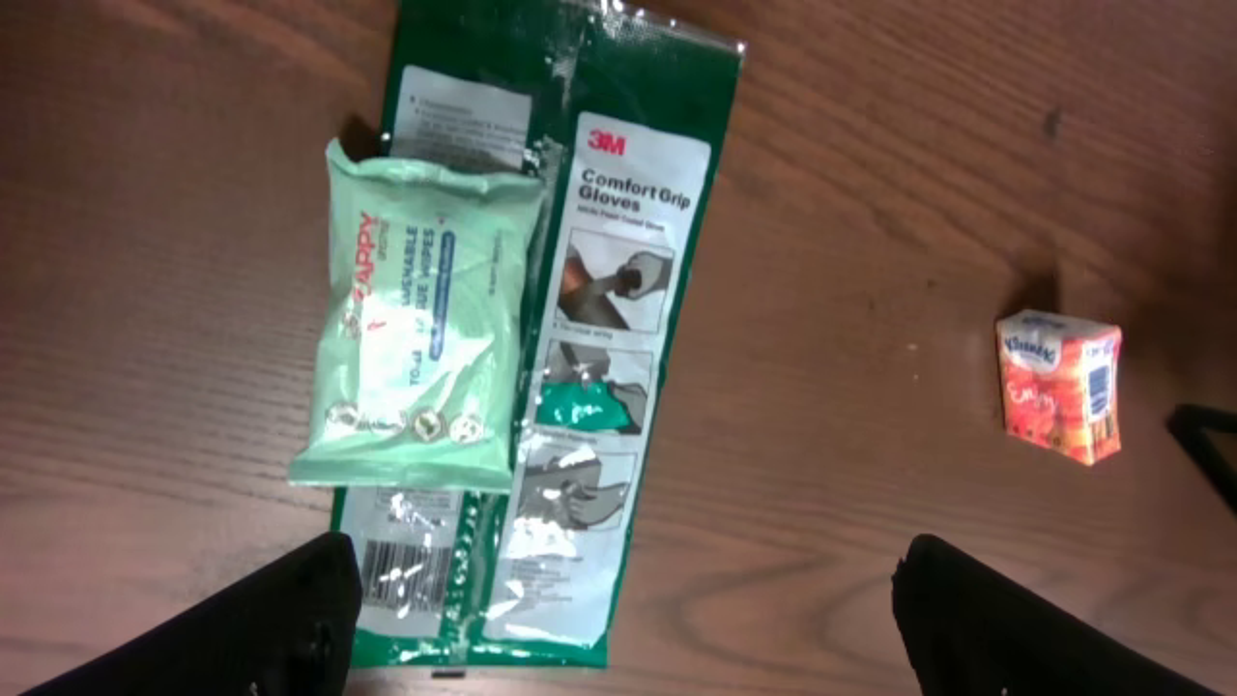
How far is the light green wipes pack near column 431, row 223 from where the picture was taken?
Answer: It's about 0.224m away.
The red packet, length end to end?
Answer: I'd say 0.074m.
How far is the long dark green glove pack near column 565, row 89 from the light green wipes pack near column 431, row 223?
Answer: Straight line: 0.078m.
